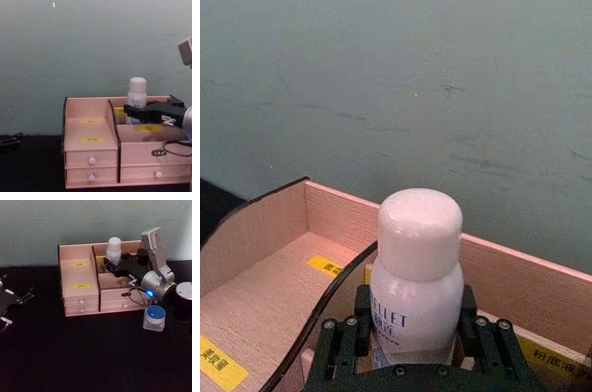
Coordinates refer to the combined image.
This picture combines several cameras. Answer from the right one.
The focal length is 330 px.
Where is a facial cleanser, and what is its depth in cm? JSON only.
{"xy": [418, 268], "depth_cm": 12.3}
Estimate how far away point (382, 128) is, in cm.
33.7
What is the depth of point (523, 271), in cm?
21.4
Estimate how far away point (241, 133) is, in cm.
49.0
